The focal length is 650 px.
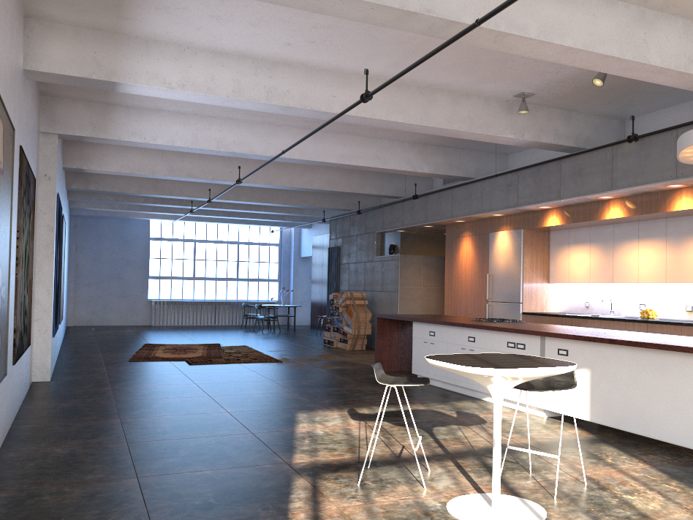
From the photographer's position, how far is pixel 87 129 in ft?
31.0

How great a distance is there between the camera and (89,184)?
14804mm

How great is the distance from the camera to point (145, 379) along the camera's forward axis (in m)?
9.56

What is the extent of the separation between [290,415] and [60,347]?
8910 mm

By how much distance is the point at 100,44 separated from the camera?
683cm

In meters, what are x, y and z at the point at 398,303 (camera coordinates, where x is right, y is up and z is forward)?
(1.12, -0.95, 13.95)

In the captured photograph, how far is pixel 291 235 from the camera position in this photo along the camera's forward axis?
2415 cm

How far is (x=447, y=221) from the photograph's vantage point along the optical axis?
12388 mm

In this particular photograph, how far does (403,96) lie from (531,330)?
3.29 metres

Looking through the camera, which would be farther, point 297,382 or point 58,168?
point 58,168

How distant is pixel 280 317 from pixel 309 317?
1.07m

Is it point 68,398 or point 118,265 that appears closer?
point 68,398

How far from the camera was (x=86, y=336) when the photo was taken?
17.1 metres

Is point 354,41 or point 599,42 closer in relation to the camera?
point 599,42

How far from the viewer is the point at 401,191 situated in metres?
14.5

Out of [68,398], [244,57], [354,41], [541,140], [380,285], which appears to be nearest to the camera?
[354,41]

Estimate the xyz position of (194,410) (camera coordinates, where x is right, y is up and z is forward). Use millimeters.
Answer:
(-1669, -1663, 7194)

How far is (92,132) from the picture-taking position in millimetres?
9477

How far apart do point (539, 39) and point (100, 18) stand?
166 inches

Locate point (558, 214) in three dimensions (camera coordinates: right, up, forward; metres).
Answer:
(3.31, 0.71, 9.96)

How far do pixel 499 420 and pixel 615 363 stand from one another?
2547 mm

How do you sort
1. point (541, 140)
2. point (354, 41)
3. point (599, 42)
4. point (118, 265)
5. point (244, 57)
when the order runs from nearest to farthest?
1. point (599, 42)
2. point (354, 41)
3. point (244, 57)
4. point (541, 140)
5. point (118, 265)

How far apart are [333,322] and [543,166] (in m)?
7.26
